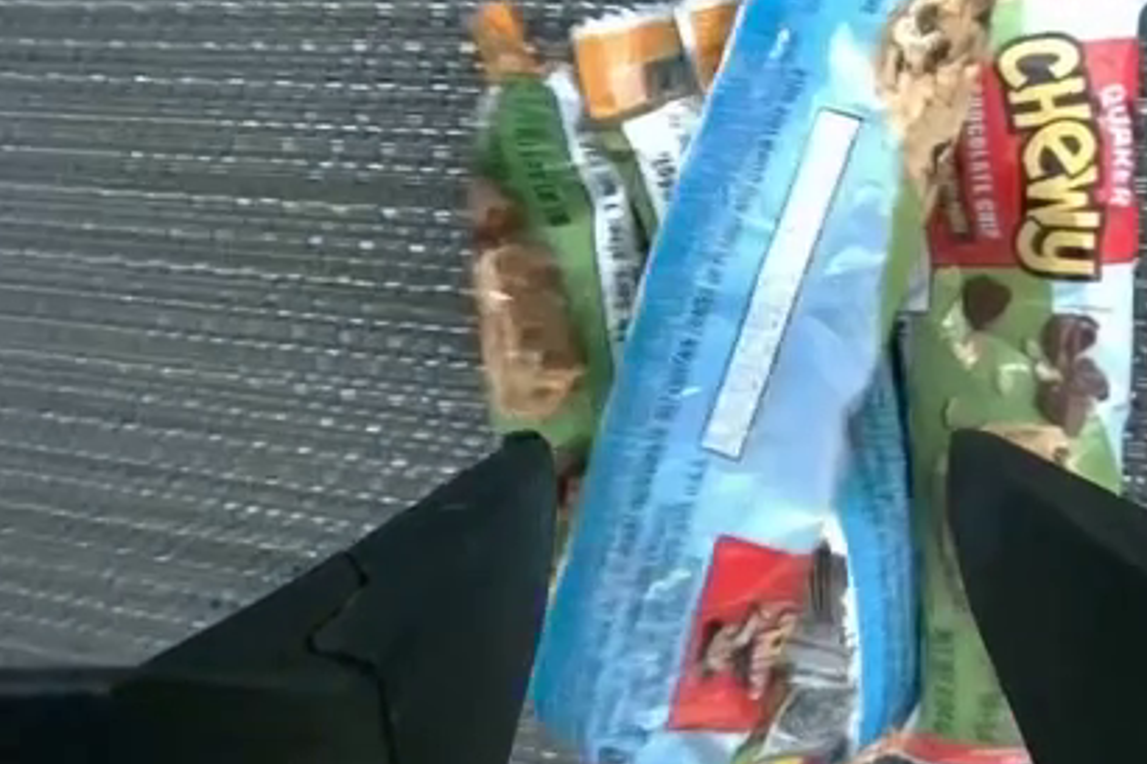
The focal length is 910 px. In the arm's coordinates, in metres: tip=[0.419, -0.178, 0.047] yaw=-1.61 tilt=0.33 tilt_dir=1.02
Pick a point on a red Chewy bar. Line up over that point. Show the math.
Red Chewy bar: pixel (1042, 194)
Going straight down, the gripper lands at: (785, 454)
Error right in the picture: about 0.031 m
Error up in the picture: about 0.032 m
Picture right, in the arm's axes = (cos(yaw), sin(yaw)) = (cos(-1.61), sin(-1.61)) = (-0.039, -0.999)
Picture up, in the arm's axes = (-sin(yaw), cos(yaw)) = (0.999, -0.039)
Move = error right * picture right + error up * picture up = 0.031 * (-0.039, -0.999) + 0.032 * (0.999, -0.039) = (0.031, -0.032) m
Goal = tip + move = (0.419, -0.178) + (0.031, -0.032) = (0.450, -0.210) m
Length of the move = sqrt(0.031^2 + (-0.032)^2) = 0.045 m
Lined up before moving (within 0.02 m)? 0.045 >= 0.02, so no
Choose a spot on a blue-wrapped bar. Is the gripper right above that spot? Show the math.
Blue-wrapped bar: pixel (762, 359)
Going straight down, the gripper lands at: (785, 454)
Error right in the picture: about -0.003 m
Error up in the picture: about 0.012 m
Picture right, in the arm's axes = (cos(yaw), sin(yaw)) = (cos(-1.61), sin(-1.61)) = (-0.039, -0.999)
Picture up, in the arm's axes = (-sin(yaw), cos(yaw)) = (0.999, -0.039)
Move = error right * picture right + error up * picture up = -0.003 * (-0.039, -0.999) + 0.012 * (0.999, -0.039) = (0.012, 0.003) m
Goal = tip + move = (0.419, -0.178) + (0.012, 0.003) = (0.431, -0.175) m
Length of the move = sqrt(0.012^2 + 0.003^2) = 0.012 m
Lined up (within 0.02 m)? 0.012 < 0.02, so yes
